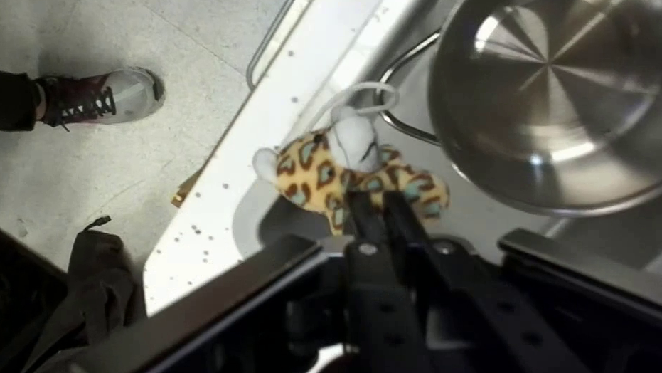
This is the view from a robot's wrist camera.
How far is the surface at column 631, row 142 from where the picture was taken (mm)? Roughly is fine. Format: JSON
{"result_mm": 250}
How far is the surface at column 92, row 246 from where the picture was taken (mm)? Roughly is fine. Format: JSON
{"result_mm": 940}
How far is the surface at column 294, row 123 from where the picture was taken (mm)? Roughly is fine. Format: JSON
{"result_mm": 261}
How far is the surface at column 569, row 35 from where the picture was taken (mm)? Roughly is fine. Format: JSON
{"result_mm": 241}
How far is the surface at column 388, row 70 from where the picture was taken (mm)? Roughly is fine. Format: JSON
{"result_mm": 254}
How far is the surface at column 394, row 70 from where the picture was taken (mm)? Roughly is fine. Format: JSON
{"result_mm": 255}
